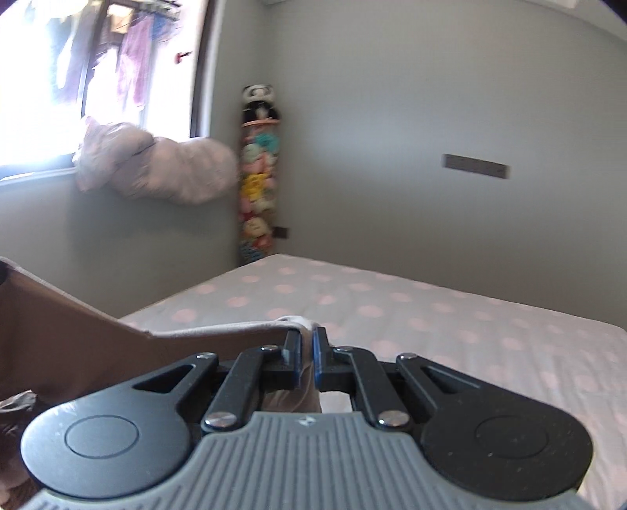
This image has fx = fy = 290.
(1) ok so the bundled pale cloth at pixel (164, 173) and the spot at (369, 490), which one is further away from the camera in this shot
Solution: the bundled pale cloth at pixel (164, 173)
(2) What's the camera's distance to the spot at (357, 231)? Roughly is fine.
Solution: 2.0 meters
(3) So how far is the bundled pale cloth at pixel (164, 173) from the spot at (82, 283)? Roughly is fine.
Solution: 0.7 meters
